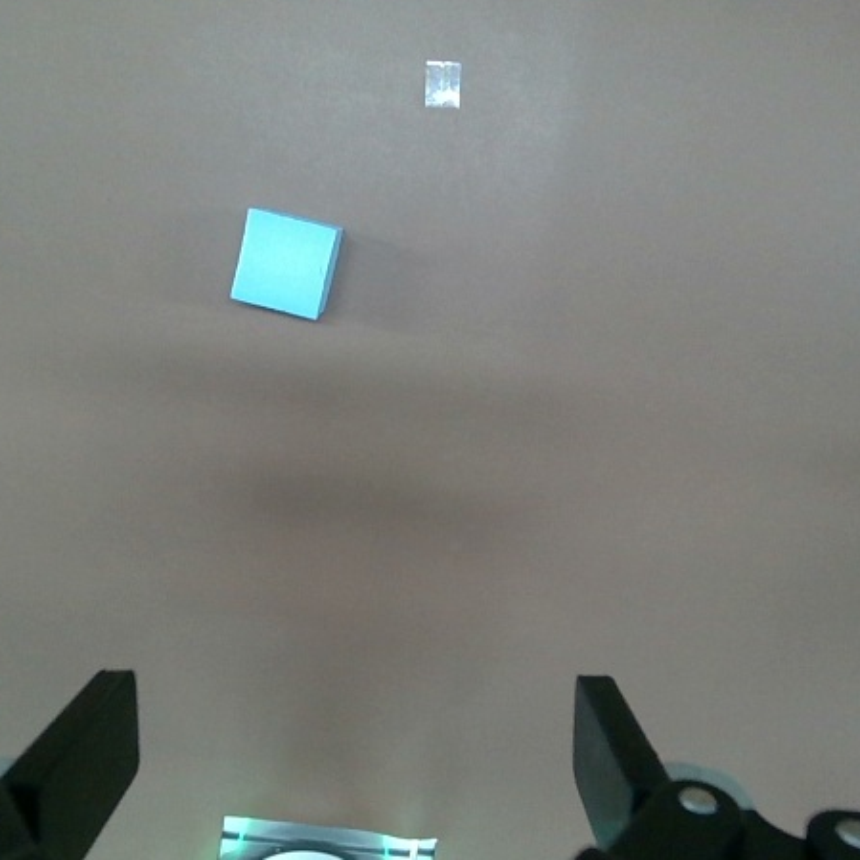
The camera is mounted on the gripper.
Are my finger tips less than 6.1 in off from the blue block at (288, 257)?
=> No.
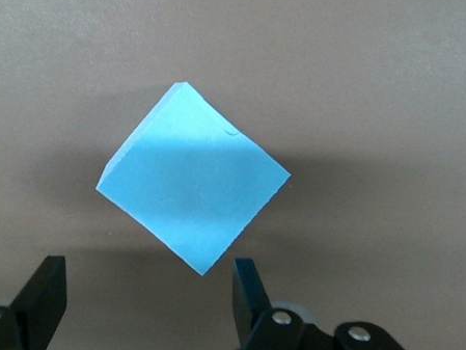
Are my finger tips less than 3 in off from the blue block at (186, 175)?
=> Yes.
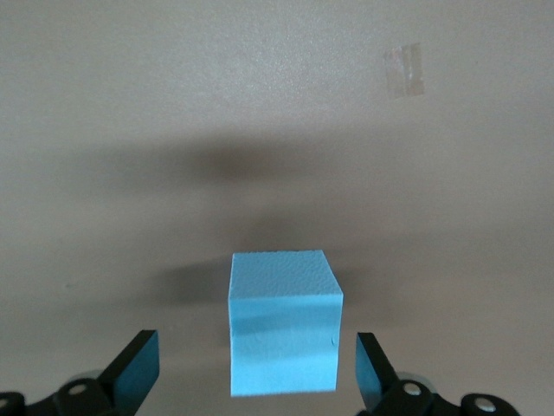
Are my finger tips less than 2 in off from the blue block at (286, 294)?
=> Yes.
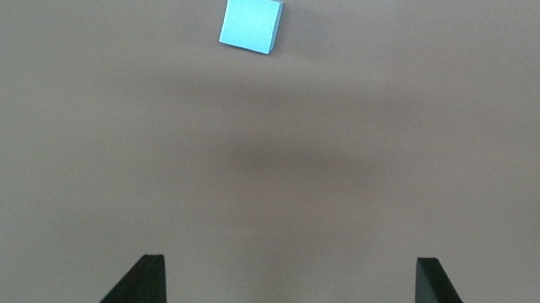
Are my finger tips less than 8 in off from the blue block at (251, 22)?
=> No.
